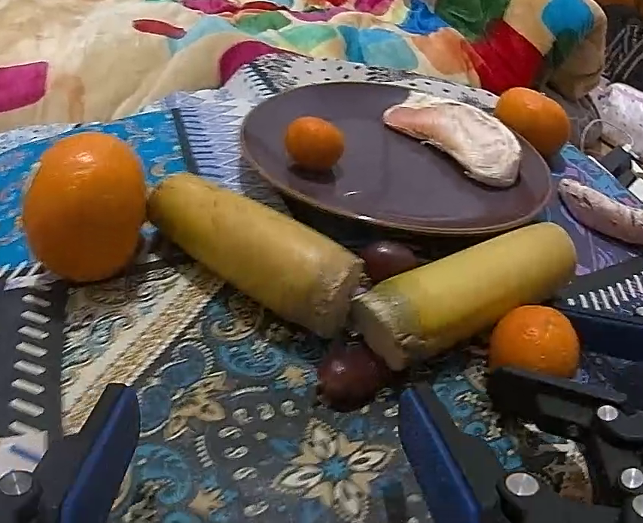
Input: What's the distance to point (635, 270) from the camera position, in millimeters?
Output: 238 millimeters
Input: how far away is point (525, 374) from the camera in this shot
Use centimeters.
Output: 14.7 centimeters
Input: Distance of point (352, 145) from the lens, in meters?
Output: 0.297 meters
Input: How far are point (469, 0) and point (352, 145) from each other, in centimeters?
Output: 62.7 centimeters
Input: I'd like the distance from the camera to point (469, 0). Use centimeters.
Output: 71.3 centimeters
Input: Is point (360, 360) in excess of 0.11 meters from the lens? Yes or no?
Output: yes
